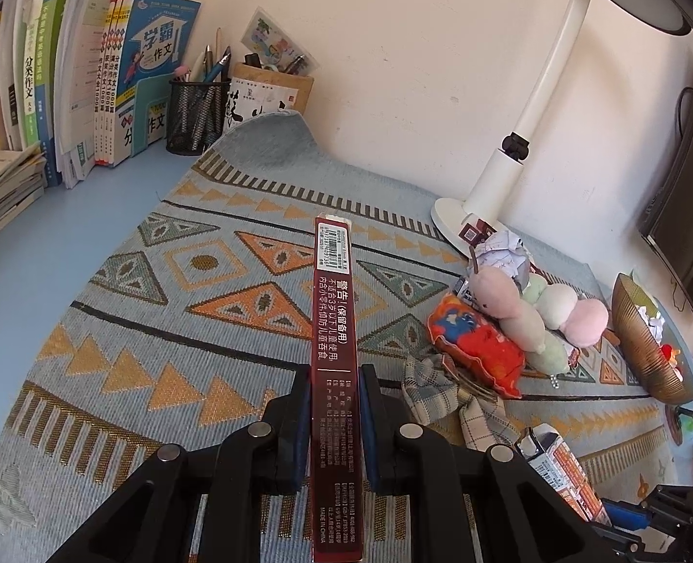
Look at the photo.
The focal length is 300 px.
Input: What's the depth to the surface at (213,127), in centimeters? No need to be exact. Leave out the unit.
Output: 32
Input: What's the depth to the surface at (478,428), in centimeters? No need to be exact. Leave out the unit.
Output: 14
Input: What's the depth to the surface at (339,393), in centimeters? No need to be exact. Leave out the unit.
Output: 11
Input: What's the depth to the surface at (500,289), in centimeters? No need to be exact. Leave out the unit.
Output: 19
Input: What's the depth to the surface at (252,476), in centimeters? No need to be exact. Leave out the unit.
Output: 6
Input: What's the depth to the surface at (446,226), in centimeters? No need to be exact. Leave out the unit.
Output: 32
